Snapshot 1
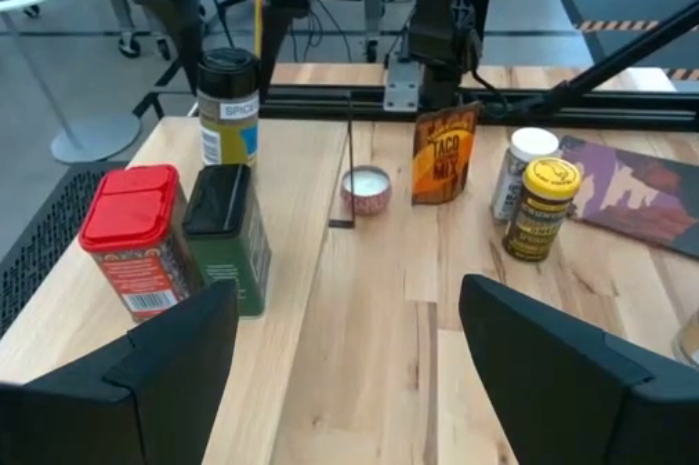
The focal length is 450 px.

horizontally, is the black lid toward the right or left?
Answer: left
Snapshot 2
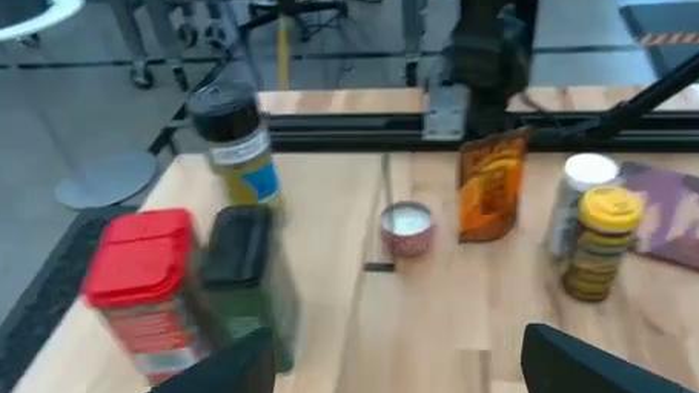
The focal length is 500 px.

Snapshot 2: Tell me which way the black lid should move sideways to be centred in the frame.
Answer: right
